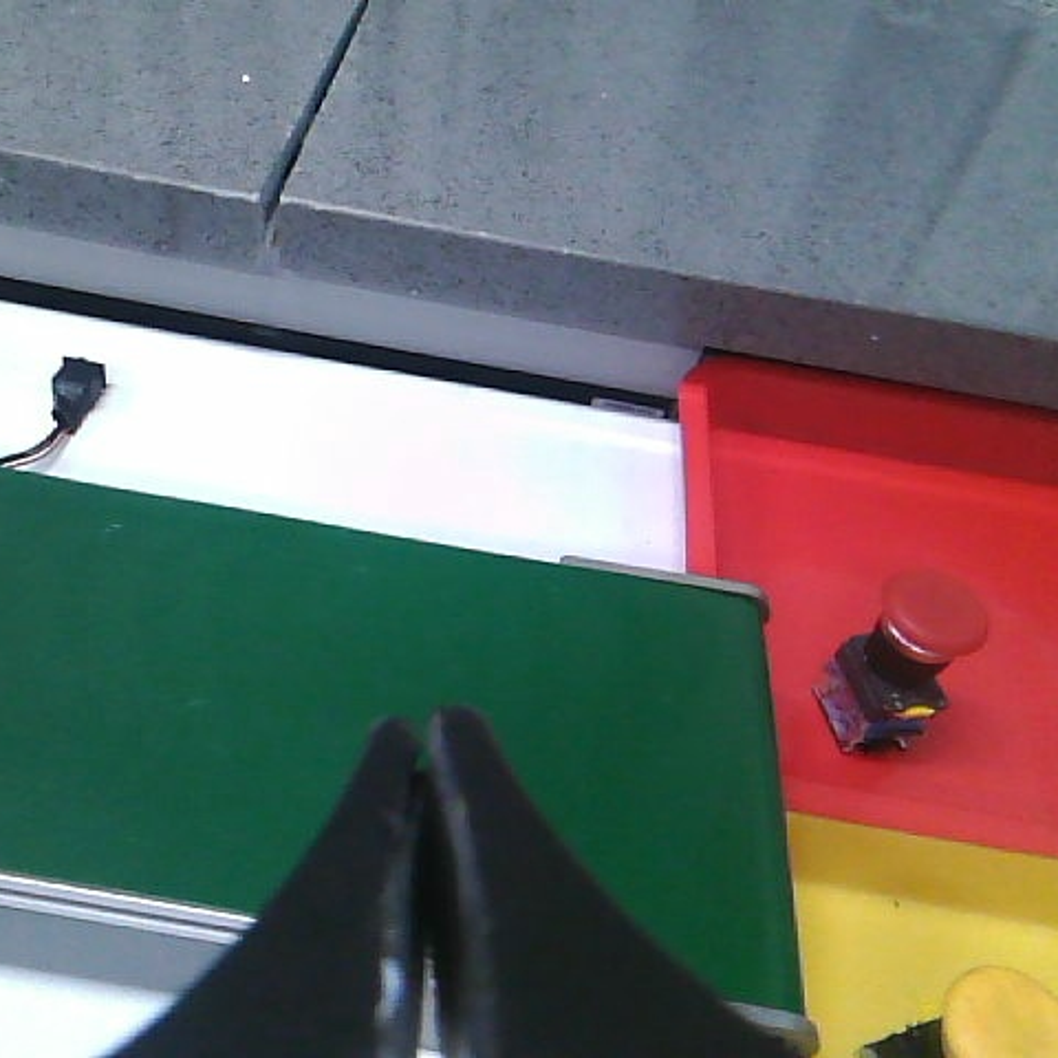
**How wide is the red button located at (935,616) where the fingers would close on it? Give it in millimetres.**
37 mm

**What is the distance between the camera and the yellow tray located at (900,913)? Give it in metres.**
0.395 m

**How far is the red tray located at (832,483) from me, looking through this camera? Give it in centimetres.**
55.3 cm

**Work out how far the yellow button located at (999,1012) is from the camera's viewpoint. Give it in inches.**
11.7 in

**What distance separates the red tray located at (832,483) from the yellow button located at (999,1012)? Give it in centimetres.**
30.0 cm

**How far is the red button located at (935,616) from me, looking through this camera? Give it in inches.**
15.6 in

